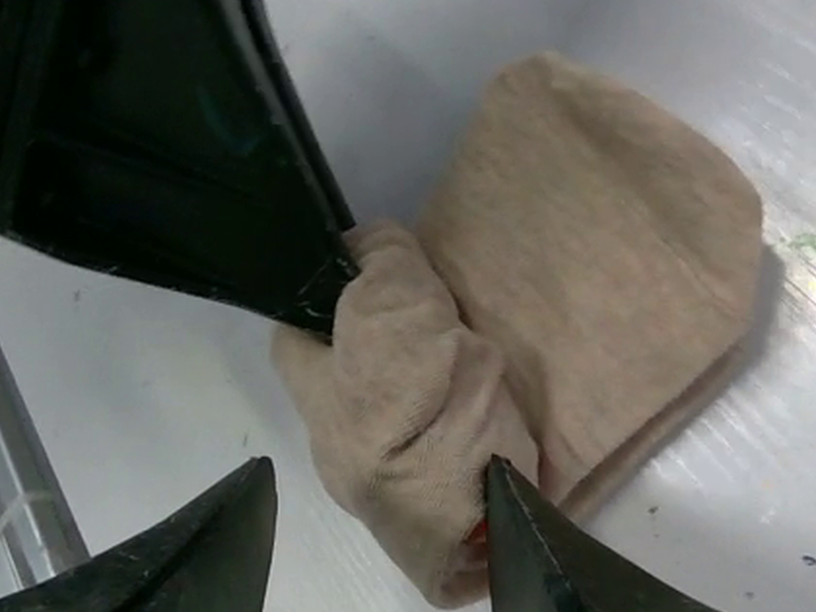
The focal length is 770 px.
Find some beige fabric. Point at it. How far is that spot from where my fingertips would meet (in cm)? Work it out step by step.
Where the fingertips would meet: at (377, 481), depth ≈ 14.9 cm
Beige fabric: at (589, 234), depth ≈ 16.6 cm
Ahead = object depth - fingertip depth = 16.6 - 14.9 = 1.7 cm
Right of the fingertips ≈ 4.6 cm
Down from the fingertips ≈ -5.2 cm
Total distance = sqrt(ahead^2 + right^2 + down^2) = sqrt(1.7^2 + 4.6^2 + (-5.2)^2) = 7.1 cm
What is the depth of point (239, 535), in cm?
12.1
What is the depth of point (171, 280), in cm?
16.8
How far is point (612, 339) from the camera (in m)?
0.161
